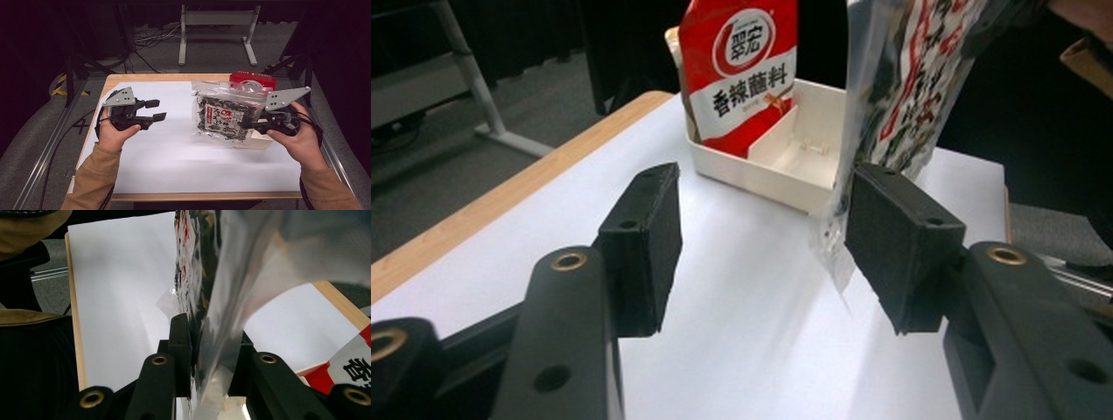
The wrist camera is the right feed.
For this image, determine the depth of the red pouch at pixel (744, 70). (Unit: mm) 417 mm.
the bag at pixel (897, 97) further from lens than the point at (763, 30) No.
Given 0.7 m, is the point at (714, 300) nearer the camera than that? Yes.
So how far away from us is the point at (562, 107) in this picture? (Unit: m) 1.999 m.
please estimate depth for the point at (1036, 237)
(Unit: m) 1.343 m.
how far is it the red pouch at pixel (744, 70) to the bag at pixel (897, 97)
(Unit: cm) 25.7 cm.
